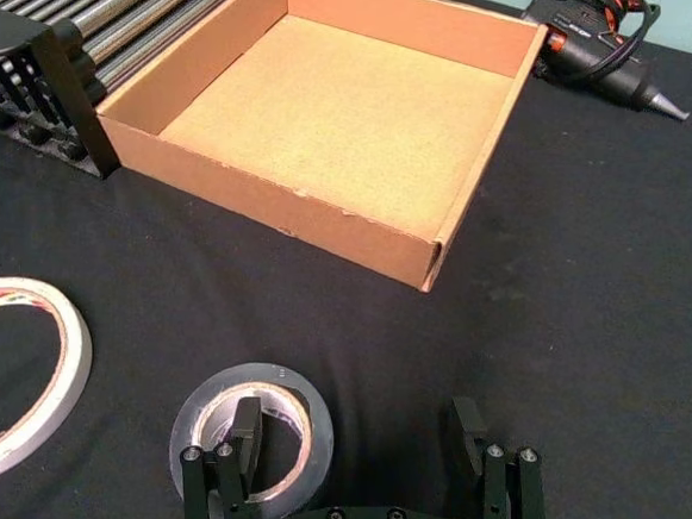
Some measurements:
1. which is nearer, point (459, 44) or point (250, 186)
point (250, 186)
2. Find the depth of point (658, 232). Use inches.
10.1
3. need distance point (658, 232) to point (378, 98)
Use inches.
7.4
